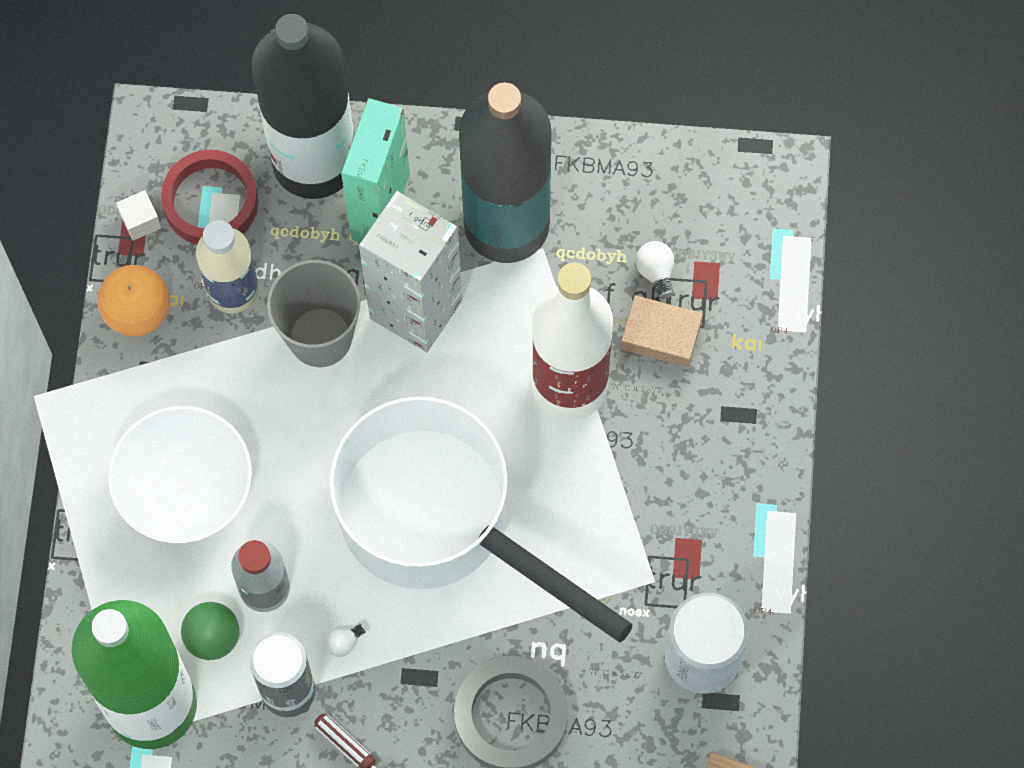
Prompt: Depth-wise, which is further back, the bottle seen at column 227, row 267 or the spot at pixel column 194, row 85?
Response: the spot at pixel column 194, row 85

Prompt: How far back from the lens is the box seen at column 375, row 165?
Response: ~2.88 metres

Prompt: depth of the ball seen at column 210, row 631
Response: ~2.86 metres

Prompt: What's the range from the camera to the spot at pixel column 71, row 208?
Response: ~4.07 metres

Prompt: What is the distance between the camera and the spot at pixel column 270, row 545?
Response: ~2.86 metres

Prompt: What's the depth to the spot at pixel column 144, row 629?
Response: ~2.65 metres

